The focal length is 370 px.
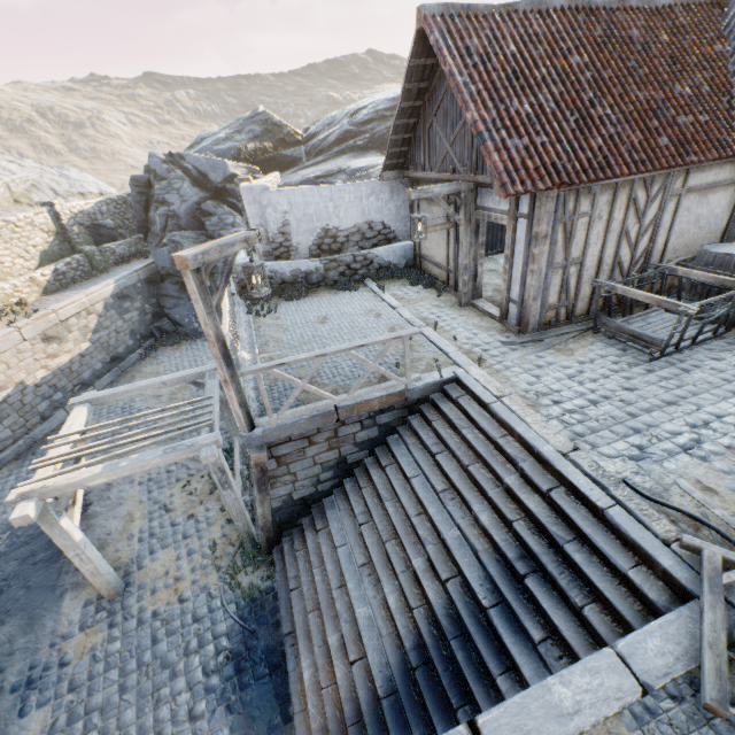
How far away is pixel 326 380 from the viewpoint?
24.1 ft

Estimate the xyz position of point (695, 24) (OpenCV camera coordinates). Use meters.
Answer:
(7.44, -7.78, 8.34)

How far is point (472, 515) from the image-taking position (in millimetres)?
5449

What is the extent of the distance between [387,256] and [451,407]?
23.0 ft

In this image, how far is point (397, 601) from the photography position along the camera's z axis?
5418 millimetres

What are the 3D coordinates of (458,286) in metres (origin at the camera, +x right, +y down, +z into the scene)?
(2.36, -2.10, 9.52)

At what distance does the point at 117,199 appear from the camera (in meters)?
20.2

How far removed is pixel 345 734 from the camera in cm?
493

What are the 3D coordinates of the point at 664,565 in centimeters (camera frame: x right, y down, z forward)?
(299, 200, 370)

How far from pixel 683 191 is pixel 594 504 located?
7089 mm

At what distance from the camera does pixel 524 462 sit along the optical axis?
5262mm

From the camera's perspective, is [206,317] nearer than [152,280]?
Yes

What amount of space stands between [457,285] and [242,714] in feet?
32.3

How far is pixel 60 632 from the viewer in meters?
6.96

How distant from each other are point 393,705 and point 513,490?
3.14 meters

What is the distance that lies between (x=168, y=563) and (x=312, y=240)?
31.7ft

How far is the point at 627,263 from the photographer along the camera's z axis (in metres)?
7.93

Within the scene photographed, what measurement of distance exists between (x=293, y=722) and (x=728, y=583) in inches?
234

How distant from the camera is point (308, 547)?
23.3ft

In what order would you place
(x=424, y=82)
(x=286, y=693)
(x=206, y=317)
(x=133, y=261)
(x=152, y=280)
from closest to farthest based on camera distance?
(x=206, y=317) → (x=286, y=693) → (x=424, y=82) → (x=152, y=280) → (x=133, y=261)

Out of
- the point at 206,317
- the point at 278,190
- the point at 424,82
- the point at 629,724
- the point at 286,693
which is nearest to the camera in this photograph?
the point at 629,724

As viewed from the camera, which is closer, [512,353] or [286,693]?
[286,693]

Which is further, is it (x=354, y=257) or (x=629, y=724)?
(x=354, y=257)
